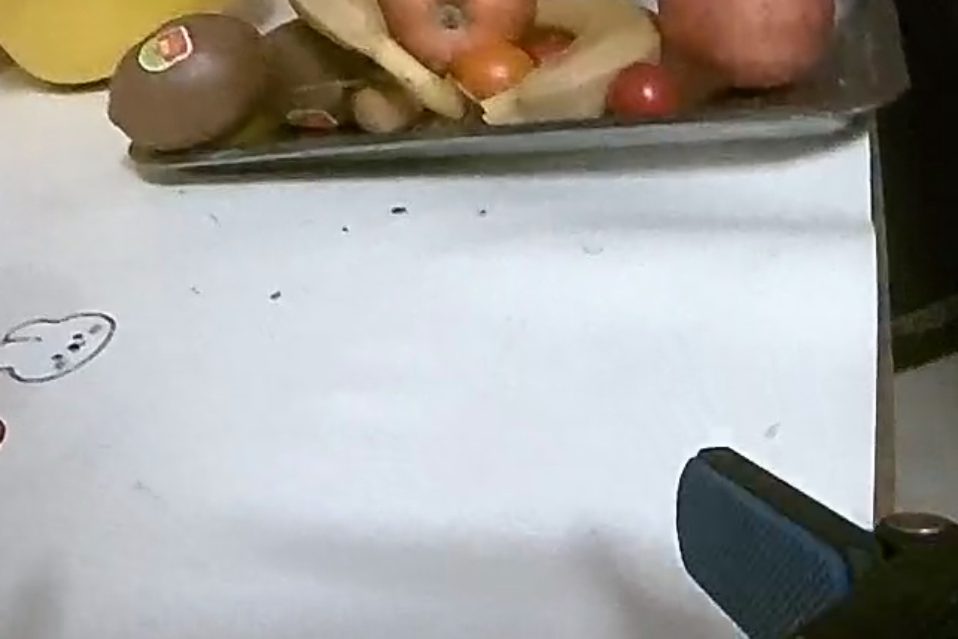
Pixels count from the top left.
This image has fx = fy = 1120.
One statement says the brown kiwi is right of the image centre; another says it is left. Which should be accepted, the first or the second?
Answer:
The second
Moving the brown kiwi the least distance sideways to touch a side border, which border, right or left, would it touch?
Answer:
Left
